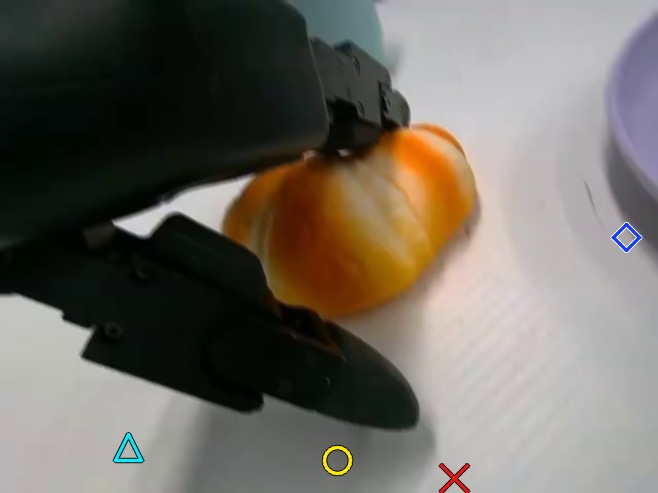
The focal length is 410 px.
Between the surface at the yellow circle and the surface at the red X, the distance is 0.04 metres.
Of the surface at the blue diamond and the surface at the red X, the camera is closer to the surface at the red X.
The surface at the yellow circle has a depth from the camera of 0.13 metres.
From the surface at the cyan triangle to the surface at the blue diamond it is 0.21 metres.
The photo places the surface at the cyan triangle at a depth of 0.17 metres.
